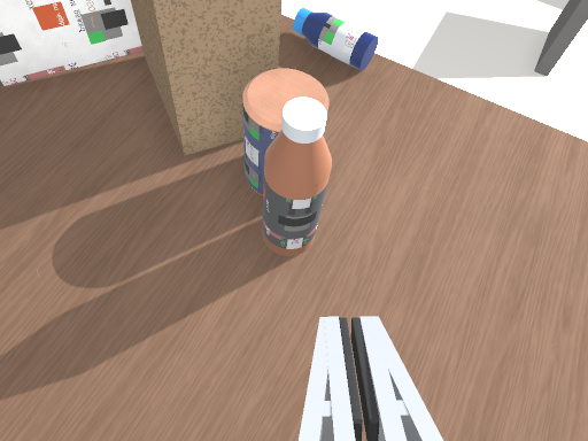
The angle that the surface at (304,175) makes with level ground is 69°.
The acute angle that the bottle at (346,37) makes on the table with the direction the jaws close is 34°.
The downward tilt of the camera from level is 59°.
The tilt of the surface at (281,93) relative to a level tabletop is 0°.
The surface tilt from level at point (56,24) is 90°.
